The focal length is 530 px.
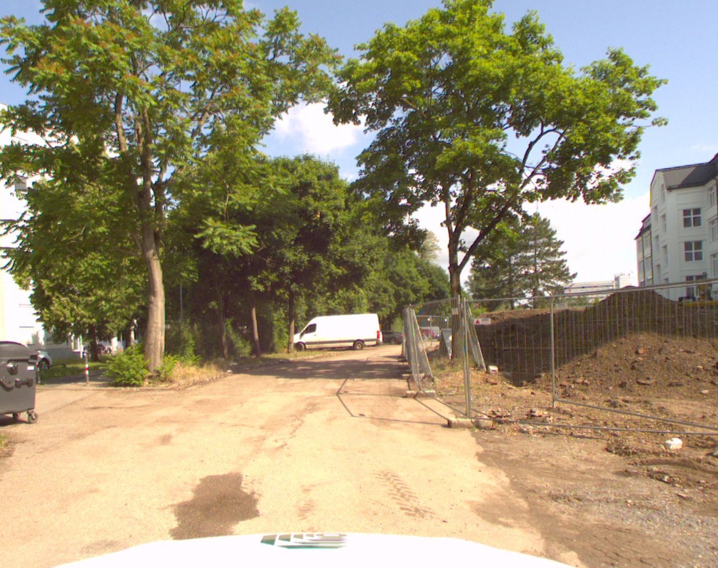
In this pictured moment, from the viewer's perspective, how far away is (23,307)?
40.1m

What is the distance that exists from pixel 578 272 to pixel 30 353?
242ft

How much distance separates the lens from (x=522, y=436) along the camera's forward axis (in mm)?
7423

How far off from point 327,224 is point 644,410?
18.1 m

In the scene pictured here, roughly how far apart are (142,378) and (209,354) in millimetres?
6407

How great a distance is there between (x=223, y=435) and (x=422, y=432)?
2976mm

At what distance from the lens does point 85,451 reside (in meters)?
6.45

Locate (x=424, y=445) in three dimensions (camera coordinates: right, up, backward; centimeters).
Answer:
(82, -212, -702)

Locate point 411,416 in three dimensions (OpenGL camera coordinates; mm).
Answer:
(839, -2270, -9145)

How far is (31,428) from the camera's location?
817 cm

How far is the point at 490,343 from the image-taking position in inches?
805

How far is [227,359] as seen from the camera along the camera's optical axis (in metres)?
20.4

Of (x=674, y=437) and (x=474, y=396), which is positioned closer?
(x=674, y=437)

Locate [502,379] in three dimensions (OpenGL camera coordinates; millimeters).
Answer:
(3606, -2484, -14051)

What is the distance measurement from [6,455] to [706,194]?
3062 inches

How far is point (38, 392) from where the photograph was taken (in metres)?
9.08

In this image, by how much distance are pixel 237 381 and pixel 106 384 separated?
3.86m

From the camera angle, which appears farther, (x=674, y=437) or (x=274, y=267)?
(x=274, y=267)

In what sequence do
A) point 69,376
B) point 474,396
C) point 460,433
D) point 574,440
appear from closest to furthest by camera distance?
point 574,440
point 460,433
point 474,396
point 69,376

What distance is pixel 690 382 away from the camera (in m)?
10.9

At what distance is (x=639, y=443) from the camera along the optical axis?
6.47 meters

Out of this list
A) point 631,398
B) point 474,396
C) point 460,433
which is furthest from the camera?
point 474,396

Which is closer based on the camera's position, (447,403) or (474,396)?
(447,403)
